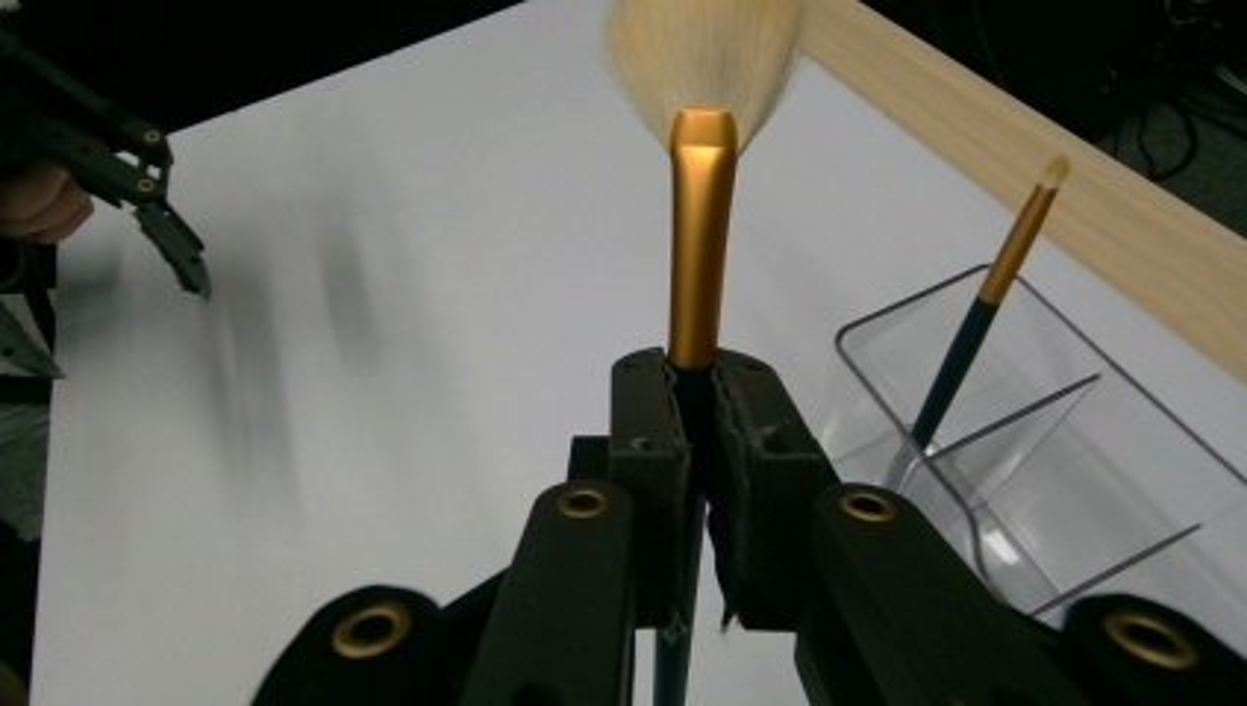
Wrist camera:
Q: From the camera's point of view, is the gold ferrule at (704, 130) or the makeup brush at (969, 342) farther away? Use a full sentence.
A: Out of the makeup brush at (969, 342) and the gold ferrule at (704, 130), the one further from the camera is the makeup brush.
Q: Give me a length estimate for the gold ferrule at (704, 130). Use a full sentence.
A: The actual length of the gold ferrule at (704, 130) is close to 3.7 centimetres.
